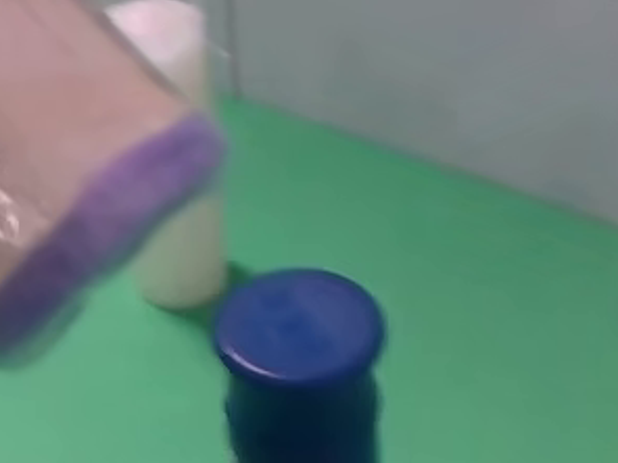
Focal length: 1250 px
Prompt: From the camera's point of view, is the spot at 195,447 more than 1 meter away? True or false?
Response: false

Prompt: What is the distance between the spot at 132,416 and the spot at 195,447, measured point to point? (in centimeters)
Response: roughly 3.5 centimeters

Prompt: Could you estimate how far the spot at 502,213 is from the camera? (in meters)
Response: Roughly 0.689 meters from the viewpoint.

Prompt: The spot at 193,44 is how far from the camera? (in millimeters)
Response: Somewhere near 560 millimeters.

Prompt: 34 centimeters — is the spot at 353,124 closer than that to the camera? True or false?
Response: false

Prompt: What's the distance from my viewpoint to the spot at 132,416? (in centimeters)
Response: 56.7 centimeters.

